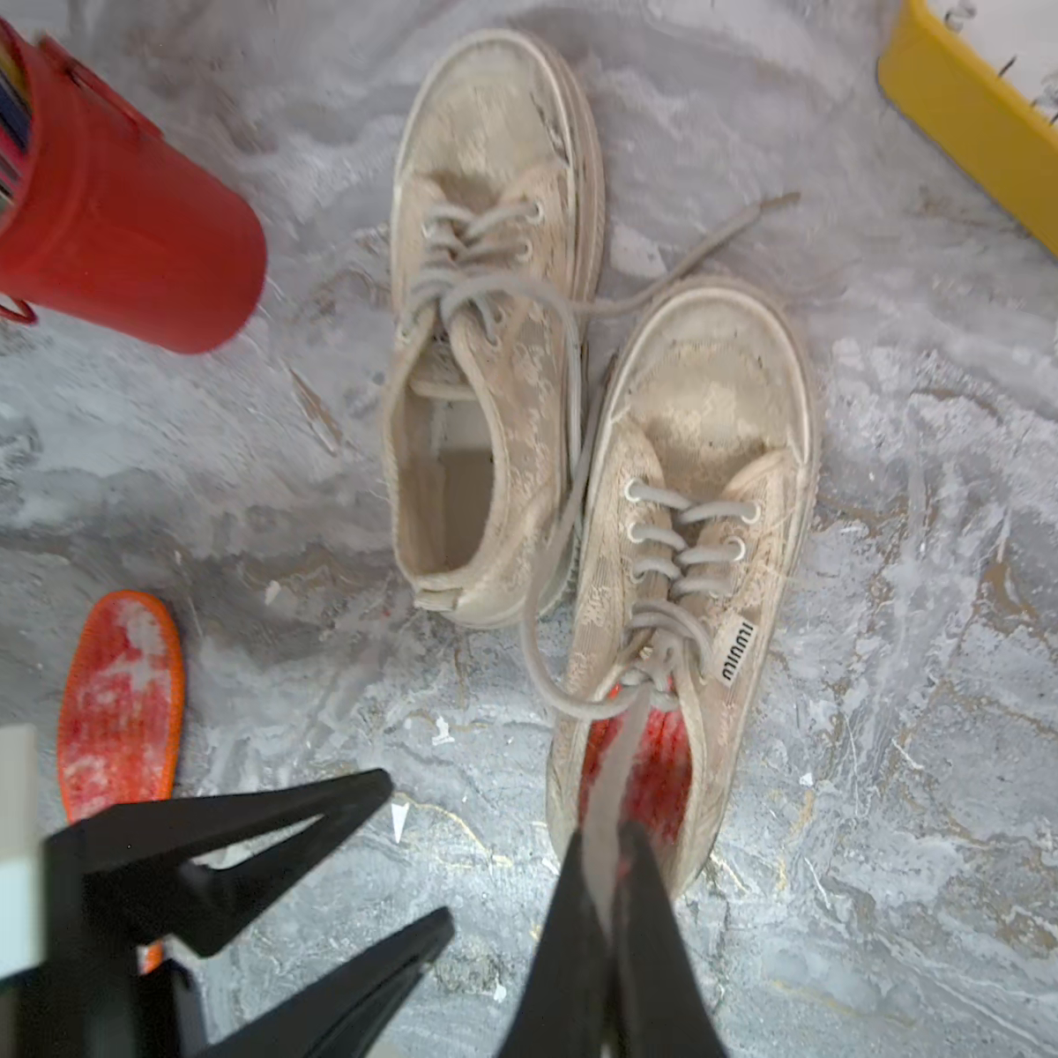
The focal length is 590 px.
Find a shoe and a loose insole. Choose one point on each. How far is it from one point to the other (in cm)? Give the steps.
Shoe: at (677, 550), depth ~ 22.7 cm
Loose insole: at (120, 697), depth ~ 33.0 cm
Offset in the image plane ~ 31.0 cm
Depth offset = 33.0 - 22.7 = 10.3 cm
Total distance = sqrt(offset in the image plane**2 + depth offset**2) = sqrt(31.0**2 + 10.3**2) = 32.7 cm
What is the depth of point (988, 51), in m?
0.235
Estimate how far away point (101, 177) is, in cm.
24.0
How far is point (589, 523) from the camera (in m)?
0.252
